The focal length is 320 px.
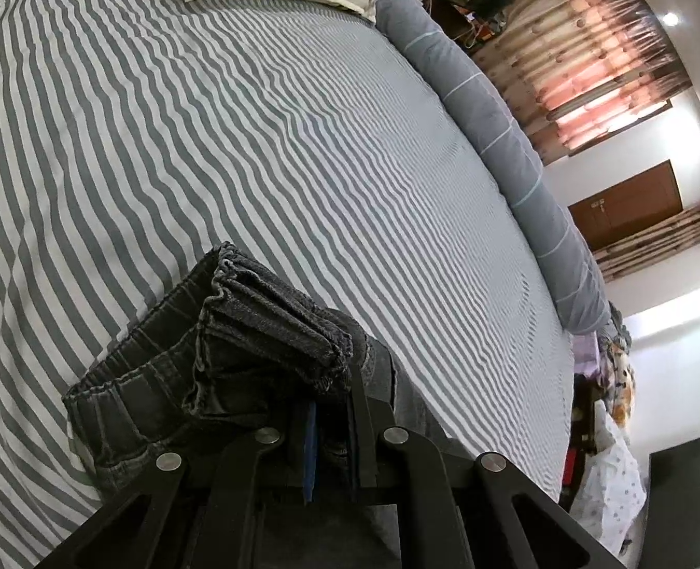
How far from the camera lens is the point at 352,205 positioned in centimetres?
35.3

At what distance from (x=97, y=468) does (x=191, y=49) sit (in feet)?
1.319

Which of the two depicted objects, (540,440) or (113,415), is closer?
(113,415)

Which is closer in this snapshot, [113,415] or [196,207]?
[113,415]

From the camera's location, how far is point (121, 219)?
0.591 feet

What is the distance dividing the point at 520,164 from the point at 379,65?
53.9cm

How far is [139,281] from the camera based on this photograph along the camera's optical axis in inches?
7.11

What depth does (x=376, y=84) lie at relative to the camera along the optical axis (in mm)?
524

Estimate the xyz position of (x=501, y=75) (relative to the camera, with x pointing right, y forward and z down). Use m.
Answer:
(1.567, 2.476, -2.098)

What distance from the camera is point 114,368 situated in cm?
14.9

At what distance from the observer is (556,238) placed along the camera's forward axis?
35.40 inches

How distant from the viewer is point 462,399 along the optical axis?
39.7 cm

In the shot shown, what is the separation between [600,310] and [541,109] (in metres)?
2.602

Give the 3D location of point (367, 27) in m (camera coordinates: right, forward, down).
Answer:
(0.062, 0.671, -0.703)

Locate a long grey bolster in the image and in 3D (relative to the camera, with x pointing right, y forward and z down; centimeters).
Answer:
(509,119), at (52.0, 84.1, -52.7)

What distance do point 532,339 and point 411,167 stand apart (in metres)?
0.518

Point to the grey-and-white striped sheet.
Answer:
[172, 119]

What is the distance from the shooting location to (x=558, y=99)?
7.567 feet

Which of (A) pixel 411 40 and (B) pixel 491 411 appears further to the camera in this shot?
(A) pixel 411 40
